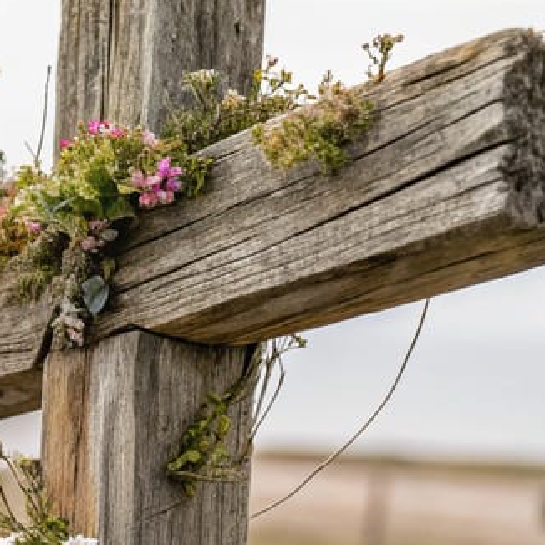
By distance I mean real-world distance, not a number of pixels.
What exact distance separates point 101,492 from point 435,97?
930 mm

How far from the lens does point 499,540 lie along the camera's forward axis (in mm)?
33823

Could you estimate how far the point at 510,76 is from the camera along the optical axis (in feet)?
6.87

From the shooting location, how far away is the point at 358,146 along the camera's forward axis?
229cm

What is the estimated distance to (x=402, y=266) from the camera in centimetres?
229

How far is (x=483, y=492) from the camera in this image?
1752 inches

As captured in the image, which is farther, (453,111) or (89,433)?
(89,433)

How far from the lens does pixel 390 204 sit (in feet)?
7.33

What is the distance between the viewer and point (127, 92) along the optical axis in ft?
9.34

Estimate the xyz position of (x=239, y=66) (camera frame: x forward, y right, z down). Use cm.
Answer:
(290, -6, -39)

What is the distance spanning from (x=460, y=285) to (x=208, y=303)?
1.38ft

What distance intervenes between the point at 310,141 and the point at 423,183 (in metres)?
0.22

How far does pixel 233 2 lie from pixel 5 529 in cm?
109

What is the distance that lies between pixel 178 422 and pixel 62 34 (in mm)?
903

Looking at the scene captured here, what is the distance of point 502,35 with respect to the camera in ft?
7.00

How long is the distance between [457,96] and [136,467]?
2.84 feet

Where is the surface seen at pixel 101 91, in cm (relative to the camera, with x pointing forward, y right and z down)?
(294, -34, -36)

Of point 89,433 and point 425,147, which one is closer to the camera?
point 425,147

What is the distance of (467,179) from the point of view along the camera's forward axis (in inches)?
83.6

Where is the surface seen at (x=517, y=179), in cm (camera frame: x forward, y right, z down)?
(208, 33, -12)

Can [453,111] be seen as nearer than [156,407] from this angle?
Yes
